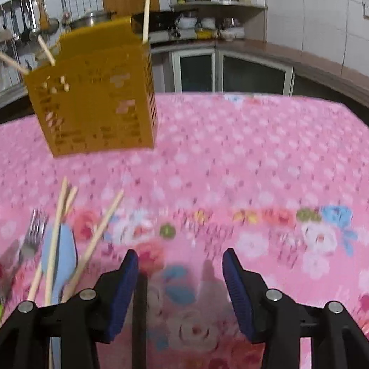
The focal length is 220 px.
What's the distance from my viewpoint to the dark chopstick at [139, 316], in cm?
12.4 cm
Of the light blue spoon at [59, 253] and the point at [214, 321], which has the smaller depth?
the point at [214, 321]
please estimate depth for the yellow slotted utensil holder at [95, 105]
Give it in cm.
22.7 cm
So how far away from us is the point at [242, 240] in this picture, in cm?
16.6 cm
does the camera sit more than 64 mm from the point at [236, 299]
yes
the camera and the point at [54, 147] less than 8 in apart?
no
